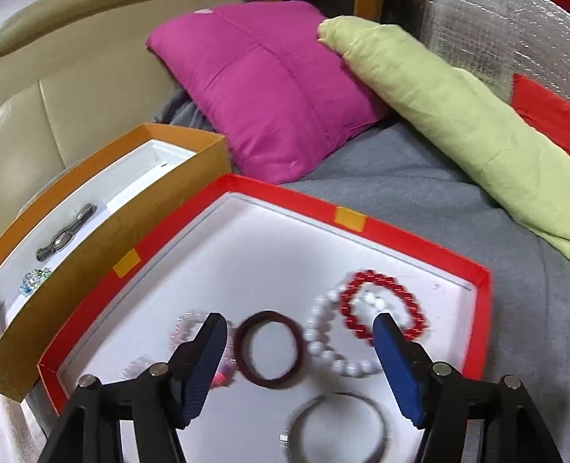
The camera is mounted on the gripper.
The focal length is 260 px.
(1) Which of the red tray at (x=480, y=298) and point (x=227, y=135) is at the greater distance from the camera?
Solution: That would be point (x=227, y=135).
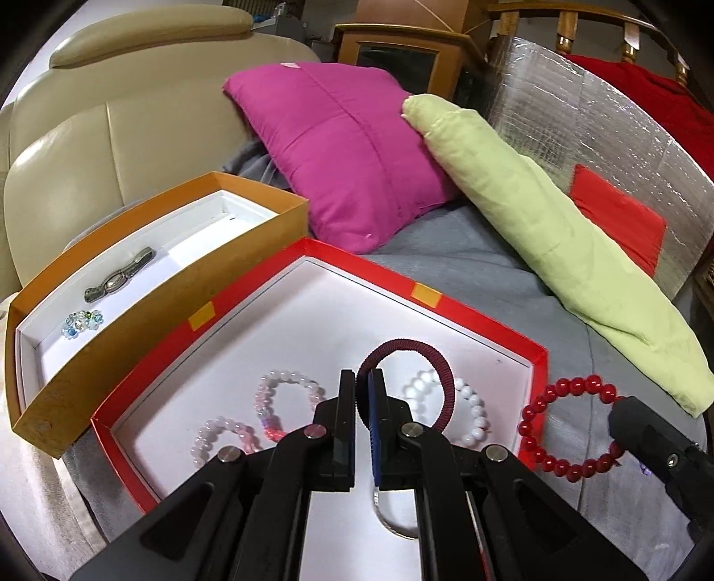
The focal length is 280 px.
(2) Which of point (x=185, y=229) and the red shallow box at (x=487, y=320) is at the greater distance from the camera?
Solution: That would be point (x=185, y=229).
